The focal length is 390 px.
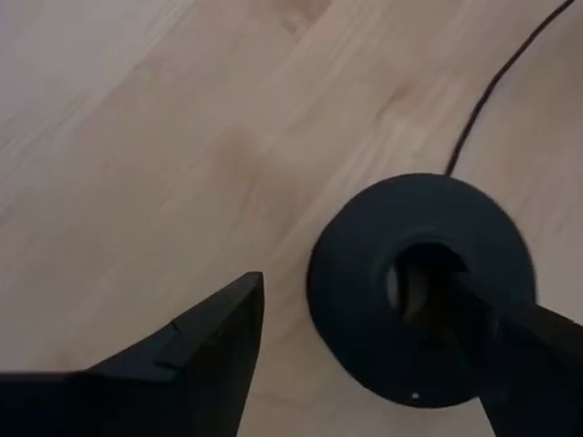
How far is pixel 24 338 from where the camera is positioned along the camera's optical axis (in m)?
0.14

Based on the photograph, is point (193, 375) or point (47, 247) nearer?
point (193, 375)

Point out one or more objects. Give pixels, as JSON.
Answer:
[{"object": "small round black disc", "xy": [420, 285]}]

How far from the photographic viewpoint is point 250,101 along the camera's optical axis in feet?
0.51

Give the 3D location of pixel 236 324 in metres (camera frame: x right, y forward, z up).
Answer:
(-0.011, 0.082, -0.022)

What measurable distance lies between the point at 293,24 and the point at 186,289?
0.372ft

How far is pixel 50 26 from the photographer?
0.522 feet

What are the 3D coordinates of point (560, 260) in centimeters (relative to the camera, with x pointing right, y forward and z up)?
(10.8, 15.0, -1.7)

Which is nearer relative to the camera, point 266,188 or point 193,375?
point 193,375

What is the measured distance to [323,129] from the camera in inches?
6.10

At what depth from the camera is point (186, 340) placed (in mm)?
68

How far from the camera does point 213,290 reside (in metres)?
0.14

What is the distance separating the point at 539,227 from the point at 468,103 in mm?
59

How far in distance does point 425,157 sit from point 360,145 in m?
0.03

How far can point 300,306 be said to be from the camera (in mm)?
144

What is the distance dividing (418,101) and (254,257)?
9.1 cm

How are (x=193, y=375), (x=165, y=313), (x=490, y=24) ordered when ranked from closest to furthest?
(x=193, y=375), (x=165, y=313), (x=490, y=24)

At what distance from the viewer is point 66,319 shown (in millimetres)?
141
